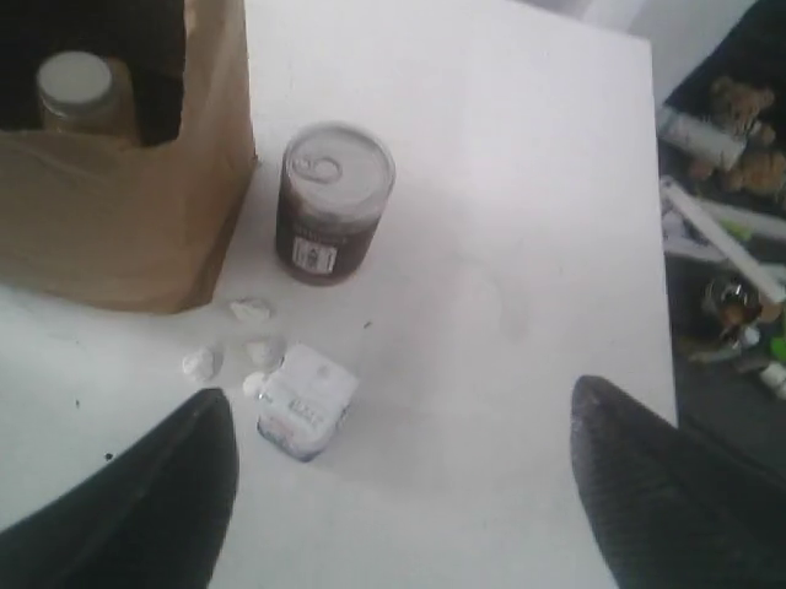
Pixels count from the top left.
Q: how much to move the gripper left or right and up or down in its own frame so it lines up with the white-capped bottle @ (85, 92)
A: 162 millimetres left, 48 millimetres up.
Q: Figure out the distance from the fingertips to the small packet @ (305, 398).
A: 227 millimetres.
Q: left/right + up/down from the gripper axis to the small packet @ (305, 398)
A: 47 millimetres left, 112 millimetres down.
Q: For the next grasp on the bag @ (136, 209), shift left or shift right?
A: Left.
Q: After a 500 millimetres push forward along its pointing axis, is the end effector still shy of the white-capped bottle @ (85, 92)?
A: No.
